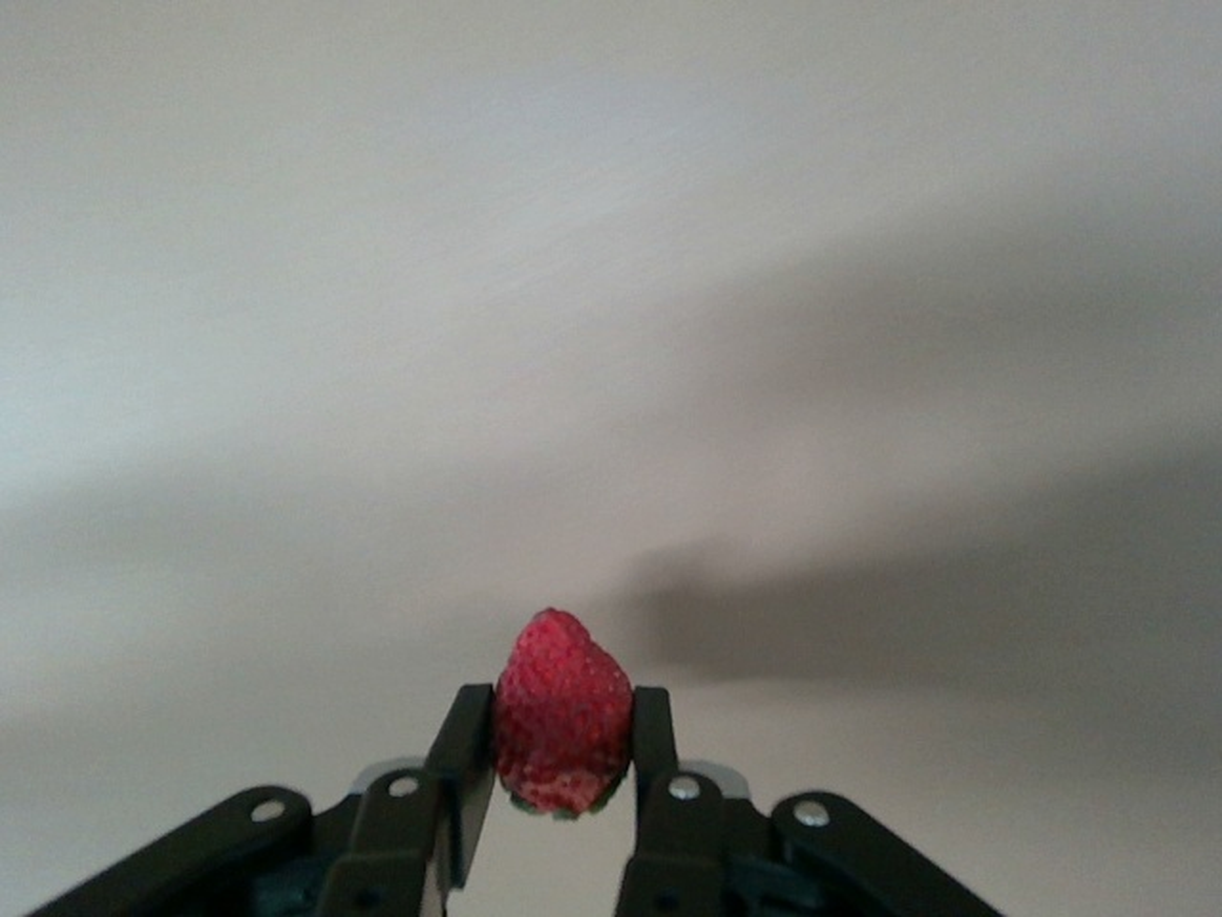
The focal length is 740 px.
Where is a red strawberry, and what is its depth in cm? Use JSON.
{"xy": [562, 715], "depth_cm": 14.3}
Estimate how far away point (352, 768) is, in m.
0.24
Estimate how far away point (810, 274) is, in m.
0.17
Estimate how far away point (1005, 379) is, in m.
0.16
